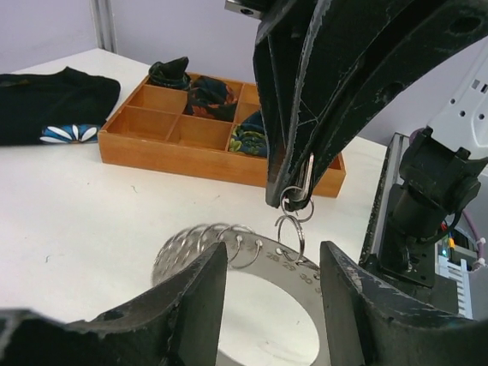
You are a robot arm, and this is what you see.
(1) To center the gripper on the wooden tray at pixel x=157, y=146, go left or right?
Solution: Left.
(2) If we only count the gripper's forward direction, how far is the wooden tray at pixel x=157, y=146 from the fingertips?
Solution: Roughly 270 millimetres.
